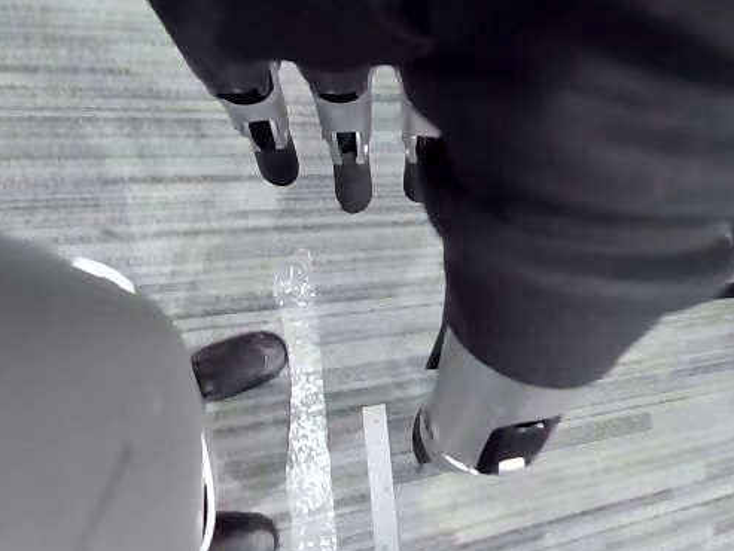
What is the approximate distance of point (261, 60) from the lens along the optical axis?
8.6cm

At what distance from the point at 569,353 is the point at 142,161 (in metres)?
0.620

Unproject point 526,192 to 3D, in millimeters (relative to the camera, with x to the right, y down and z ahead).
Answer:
(23, -12, 61)

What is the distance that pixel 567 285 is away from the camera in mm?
68

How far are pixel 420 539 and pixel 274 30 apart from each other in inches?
27.95

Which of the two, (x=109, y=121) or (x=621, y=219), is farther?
(x=109, y=121)

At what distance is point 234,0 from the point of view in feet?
0.221

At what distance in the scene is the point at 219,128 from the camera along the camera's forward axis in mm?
608

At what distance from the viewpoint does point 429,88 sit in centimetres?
6.3

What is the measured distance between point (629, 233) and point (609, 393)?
77.4 cm

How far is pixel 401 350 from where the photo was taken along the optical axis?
2.120 feet

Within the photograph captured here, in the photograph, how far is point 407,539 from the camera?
638 millimetres

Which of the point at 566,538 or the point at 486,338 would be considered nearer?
the point at 486,338

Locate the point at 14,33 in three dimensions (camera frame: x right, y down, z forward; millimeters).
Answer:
(-418, -289, 563)

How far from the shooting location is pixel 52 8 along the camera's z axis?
0.572 m

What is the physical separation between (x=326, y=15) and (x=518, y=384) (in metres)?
0.074

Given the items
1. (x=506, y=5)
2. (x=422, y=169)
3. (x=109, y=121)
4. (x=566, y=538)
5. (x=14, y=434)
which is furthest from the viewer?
(x=566, y=538)

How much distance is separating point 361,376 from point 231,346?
176 mm

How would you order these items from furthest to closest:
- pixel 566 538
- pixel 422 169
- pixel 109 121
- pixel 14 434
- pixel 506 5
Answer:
1. pixel 566 538
2. pixel 109 121
3. pixel 14 434
4. pixel 422 169
5. pixel 506 5

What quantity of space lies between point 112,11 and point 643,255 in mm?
713

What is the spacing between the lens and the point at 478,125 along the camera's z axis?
0.060 meters

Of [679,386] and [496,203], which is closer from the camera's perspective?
[496,203]

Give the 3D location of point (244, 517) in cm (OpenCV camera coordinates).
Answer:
(-14.6, 29.3, 57.0)
